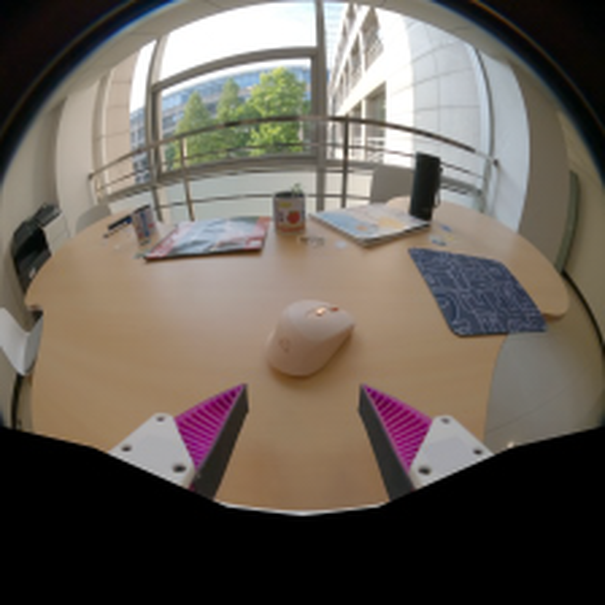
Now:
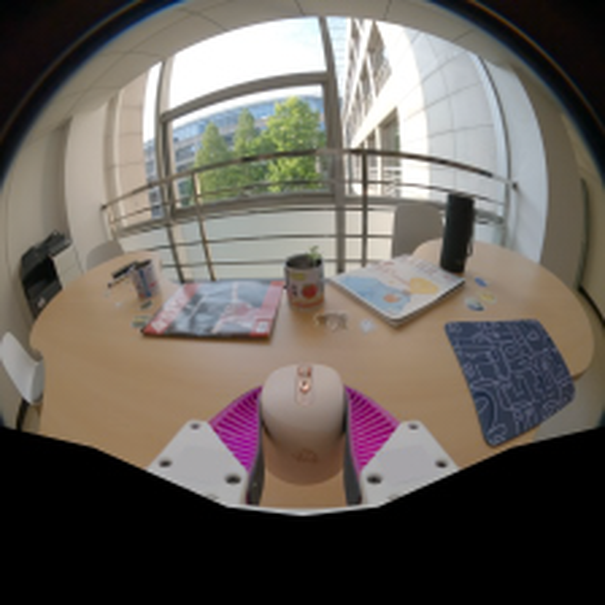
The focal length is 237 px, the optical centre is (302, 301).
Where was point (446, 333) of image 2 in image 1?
[410, 254]
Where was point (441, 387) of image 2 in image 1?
[405, 286]
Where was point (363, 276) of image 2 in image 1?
[339, 214]
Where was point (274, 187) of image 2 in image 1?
[256, 151]
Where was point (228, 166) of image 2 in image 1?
[211, 132]
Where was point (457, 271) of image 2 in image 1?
[425, 217]
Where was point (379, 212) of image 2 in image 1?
[358, 174]
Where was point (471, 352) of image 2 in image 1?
[431, 268]
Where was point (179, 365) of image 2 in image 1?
[182, 276]
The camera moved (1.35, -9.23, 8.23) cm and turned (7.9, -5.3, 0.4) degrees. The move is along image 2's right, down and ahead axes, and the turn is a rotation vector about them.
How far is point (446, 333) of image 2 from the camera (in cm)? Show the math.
Same point in image 1: (410, 254)
Lens distortion: too large to triangulate
Depth ≈ 34.9 cm
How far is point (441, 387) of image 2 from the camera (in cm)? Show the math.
Same point in image 1: (405, 286)
Lens distortion: too large to triangulate
Depth ≈ 26.2 cm
